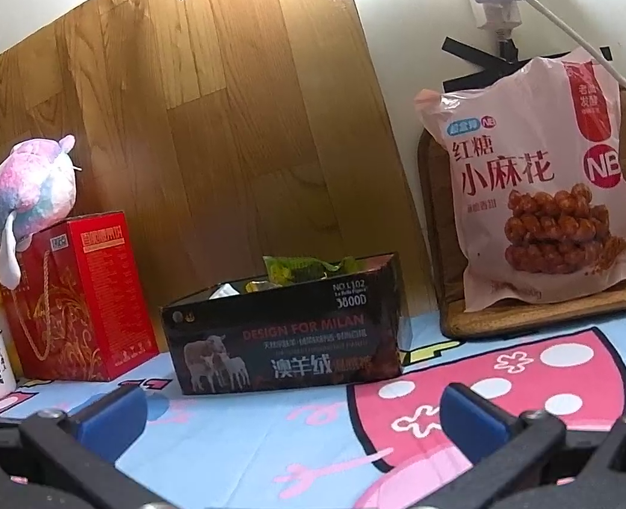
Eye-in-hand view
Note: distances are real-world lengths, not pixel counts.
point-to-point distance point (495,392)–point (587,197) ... 0.214 m
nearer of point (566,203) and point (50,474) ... Point (50,474)
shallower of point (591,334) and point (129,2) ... Point (591,334)
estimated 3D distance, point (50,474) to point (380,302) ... 0.269 m
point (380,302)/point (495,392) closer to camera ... Point (495,392)
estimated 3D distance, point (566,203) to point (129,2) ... 0.581 m
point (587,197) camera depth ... 0.346 m
